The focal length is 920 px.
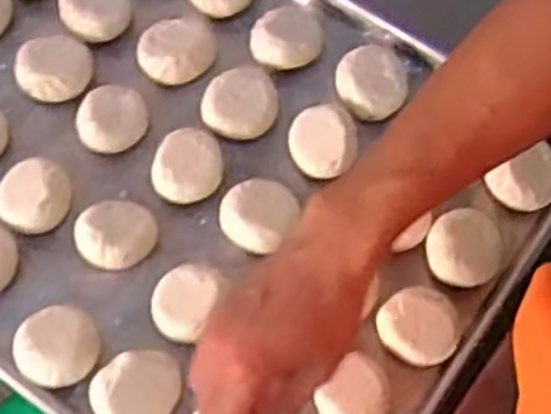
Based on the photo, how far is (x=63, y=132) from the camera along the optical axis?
74.4cm

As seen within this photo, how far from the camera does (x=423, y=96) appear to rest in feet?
1.734

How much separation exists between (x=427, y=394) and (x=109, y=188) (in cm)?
29.7

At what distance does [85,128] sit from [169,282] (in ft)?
0.489

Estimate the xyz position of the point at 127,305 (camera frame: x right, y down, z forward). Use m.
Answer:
(-0.109, 0.073, 0.680)

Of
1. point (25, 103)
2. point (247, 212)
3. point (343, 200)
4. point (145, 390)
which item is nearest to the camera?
point (343, 200)

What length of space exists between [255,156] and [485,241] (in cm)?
20.1

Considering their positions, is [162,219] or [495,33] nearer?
[495,33]

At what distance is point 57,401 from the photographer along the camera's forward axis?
0.631 meters

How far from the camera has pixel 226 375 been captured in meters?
0.488

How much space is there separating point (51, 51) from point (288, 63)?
19.1 centimetres

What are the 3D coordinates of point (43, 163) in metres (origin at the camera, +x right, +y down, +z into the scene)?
(-0.175, -0.033, 0.699)

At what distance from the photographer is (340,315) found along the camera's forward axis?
49.3 centimetres

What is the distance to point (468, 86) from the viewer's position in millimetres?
521

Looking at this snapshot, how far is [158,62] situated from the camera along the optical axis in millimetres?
738

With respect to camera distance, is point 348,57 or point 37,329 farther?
point 348,57

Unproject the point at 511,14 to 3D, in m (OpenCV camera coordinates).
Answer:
(0.134, -0.109, 0.519)

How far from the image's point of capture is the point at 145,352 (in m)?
0.637

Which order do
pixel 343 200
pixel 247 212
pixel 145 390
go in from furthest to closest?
pixel 247 212, pixel 145 390, pixel 343 200

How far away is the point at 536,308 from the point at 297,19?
0.368 m

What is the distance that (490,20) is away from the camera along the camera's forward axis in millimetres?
531

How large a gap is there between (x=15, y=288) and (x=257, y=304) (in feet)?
0.832

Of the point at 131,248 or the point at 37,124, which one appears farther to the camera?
the point at 37,124
